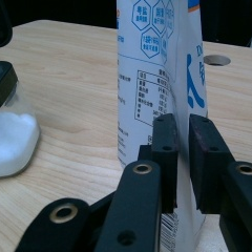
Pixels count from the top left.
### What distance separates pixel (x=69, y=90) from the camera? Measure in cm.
Approximately 34.0 cm

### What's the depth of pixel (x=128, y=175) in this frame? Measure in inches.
Approximately 2.7 in

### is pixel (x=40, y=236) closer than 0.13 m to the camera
Yes

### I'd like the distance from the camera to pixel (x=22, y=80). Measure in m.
Approximately 0.385 m

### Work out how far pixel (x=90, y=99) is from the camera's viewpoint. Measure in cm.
Approximately 31.6 cm

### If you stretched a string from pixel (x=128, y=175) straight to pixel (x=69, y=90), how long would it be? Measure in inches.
Approximately 11.4 in

